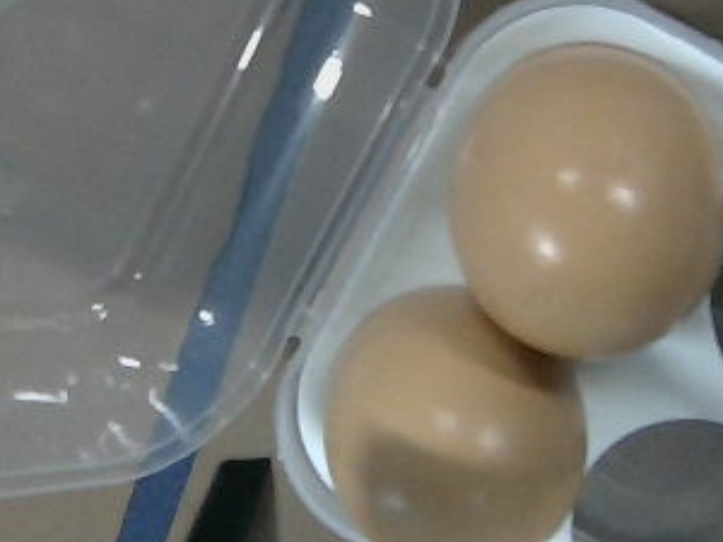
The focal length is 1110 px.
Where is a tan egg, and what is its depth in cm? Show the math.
Position in the image: (454, 427)
Edge pixels: (340, 360), (562, 521)
Size in the image = √((562 - 340)² + (521 - 360)²) = 274 px
Actual size ≈ 4.2 cm
Distance from the camera = focal length · actual size / size in the image = 1110 · 4.2 / 274 = 17.0 cm
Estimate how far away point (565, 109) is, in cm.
16.0
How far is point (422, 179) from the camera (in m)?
0.182
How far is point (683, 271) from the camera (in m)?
0.157
